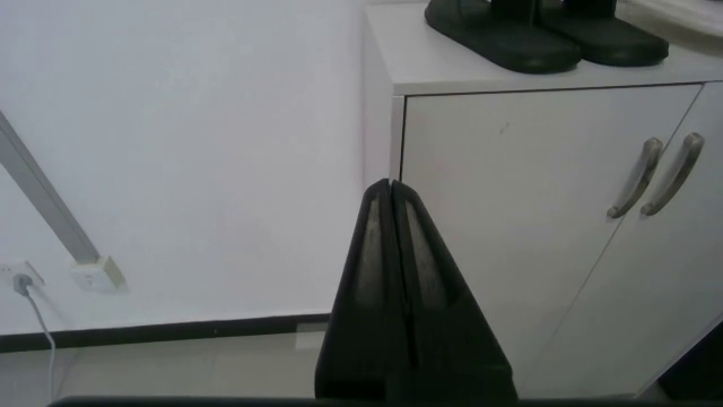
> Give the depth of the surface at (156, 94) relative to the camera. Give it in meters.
0.430 meters from the camera.
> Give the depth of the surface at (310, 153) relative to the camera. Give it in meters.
0.493 meters from the camera.
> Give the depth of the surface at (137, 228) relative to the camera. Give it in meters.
0.550 meters from the camera.
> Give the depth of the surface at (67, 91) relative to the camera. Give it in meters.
0.419 meters from the camera.
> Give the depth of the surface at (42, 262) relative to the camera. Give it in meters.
0.576 meters from the camera.
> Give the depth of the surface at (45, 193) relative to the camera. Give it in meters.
0.487 meters from the camera.
